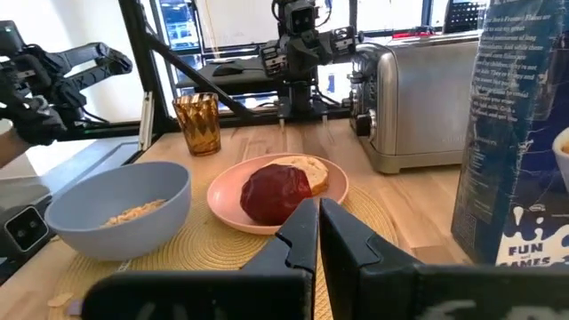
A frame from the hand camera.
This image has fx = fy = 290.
How far away does the surface at (257, 159) sit from the point where this was shot, in inches?
19.5

Which would the camera see as farther away: the surface at (396, 251) or the surface at (289, 196)?
surface at (289, 196)

Of the surface at (299, 145) and the surface at (252, 52), which has the smaller depth?
surface at (299, 145)

How far off is the surface at (428, 18) from whoever took this picture, in inches?
125.1

What distance is the surface at (31, 72) from the camera at, in inches?
24.7

Estimate the true distance between the surface at (31, 72) and the surface at (428, 18). I need it in inches.
141.3

